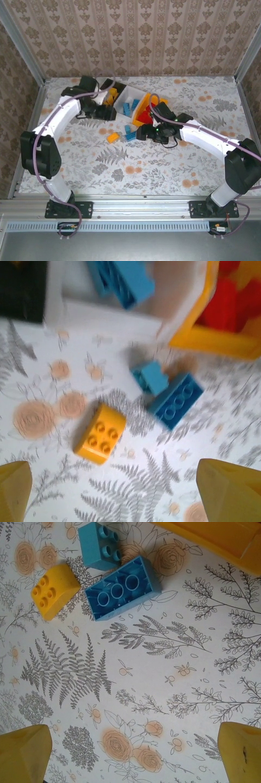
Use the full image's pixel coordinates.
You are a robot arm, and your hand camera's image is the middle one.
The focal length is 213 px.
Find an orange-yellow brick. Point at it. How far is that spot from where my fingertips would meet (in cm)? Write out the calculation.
Where the fingertips would meet: at (114, 469), depth ≈ 9.4 cm
Orange-yellow brick: at (100, 433), depth ≈ 21.7 cm
Ahead = object depth − fingertip depth = 21.7 − 9.4 = 12.3 cm
Right of the fingertips ≈ -1.2 cm
Down from the fingertips ≈ 0.8 cm
Straight-line distance = √(ahead² + right² + down²) = √(12.3² + (-1.2)² + 0.8²) = 12.4 cm
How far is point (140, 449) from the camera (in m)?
0.26
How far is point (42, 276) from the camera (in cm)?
15.9
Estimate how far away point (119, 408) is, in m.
0.24
